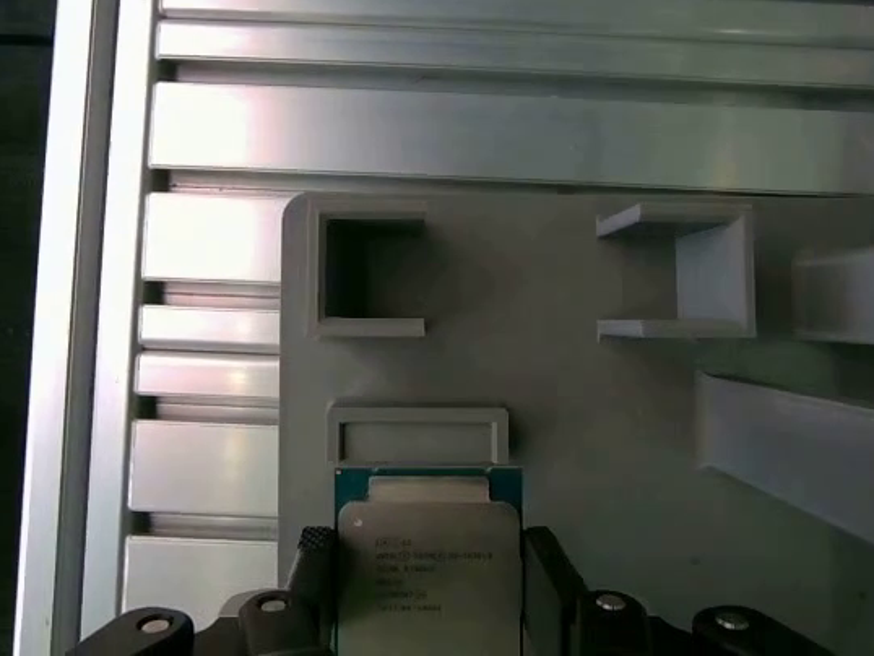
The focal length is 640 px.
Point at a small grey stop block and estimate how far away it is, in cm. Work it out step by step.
Pixel: (408, 431)
Opposite edges: (328, 435), (507, 435)
Apparent span = 507 - 328 = 179 px
Real span ≈ 5.7 cm
Distance = focal length · real span / apparent span = 640 · 5.7 / 179 = 20.4 cm
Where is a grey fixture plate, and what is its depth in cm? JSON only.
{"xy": [613, 431], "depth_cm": 21.6}
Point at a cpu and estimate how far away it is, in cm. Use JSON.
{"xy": [426, 598], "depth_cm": 13.9}
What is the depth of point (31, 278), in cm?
107.9
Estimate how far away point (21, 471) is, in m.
1.057
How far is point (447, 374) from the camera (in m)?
0.216
